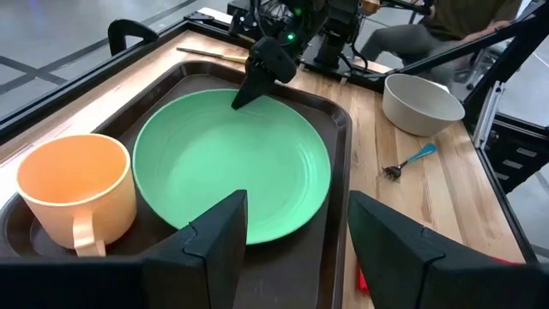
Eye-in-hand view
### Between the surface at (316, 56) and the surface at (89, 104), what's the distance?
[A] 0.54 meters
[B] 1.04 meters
A

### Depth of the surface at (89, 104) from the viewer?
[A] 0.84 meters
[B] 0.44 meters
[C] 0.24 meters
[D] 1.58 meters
B

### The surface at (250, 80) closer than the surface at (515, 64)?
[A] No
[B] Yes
B

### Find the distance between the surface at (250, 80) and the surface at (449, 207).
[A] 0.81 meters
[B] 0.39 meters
B

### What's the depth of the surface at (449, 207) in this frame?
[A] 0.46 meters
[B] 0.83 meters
A

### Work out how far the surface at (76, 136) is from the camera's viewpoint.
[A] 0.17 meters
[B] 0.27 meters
B

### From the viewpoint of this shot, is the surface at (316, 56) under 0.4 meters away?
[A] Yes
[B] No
B

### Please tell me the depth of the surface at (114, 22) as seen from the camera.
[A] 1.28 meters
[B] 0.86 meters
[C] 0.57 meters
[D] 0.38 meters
C

